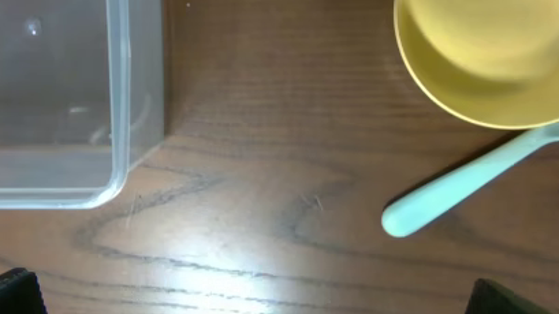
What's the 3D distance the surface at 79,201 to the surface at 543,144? approx. 255 mm
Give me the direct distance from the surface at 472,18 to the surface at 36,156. approx. 287 mm
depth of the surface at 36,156 approx. 288 mm
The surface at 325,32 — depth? approx. 266 mm
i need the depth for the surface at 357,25 approx. 265 mm
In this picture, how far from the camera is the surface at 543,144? approx. 268 mm
